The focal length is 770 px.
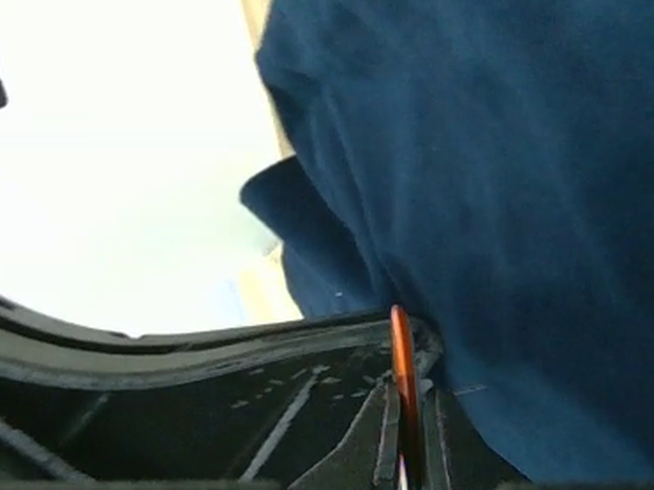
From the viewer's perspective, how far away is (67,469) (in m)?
0.168

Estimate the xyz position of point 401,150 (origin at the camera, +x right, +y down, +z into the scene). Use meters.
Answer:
(0.017, -0.022, 0.174)

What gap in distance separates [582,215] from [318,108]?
108 millimetres

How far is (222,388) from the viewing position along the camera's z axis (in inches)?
7.26

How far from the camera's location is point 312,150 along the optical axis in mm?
224

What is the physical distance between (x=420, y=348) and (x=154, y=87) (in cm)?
14.9

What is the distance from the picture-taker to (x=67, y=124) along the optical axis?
277 millimetres

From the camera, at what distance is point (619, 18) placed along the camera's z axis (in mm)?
93

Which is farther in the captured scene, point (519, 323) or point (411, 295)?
point (411, 295)

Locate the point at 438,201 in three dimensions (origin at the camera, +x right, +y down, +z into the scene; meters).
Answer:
(0.025, -0.010, 0.166)

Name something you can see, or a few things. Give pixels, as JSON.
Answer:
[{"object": "brooch", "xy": [401, 349]}]

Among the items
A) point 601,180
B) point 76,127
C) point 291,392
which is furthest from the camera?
point 76,127

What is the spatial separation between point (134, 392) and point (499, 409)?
8.2 centimetres

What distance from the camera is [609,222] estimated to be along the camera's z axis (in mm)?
109

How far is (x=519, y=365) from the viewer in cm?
15.6

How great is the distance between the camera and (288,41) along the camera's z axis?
19.1 cm

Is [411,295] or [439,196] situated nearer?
[439,196]
